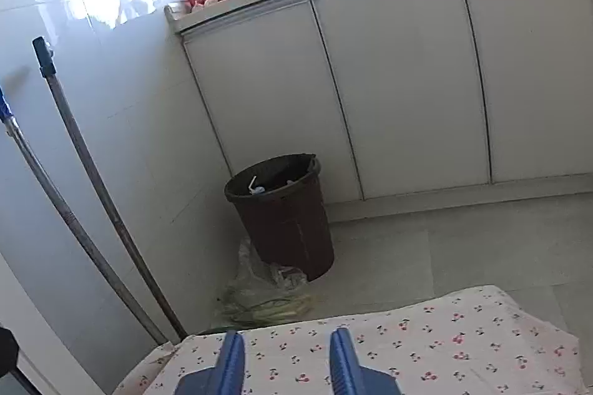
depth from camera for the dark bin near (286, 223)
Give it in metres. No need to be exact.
0.95 metres
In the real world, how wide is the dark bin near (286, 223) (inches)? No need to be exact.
8 inches
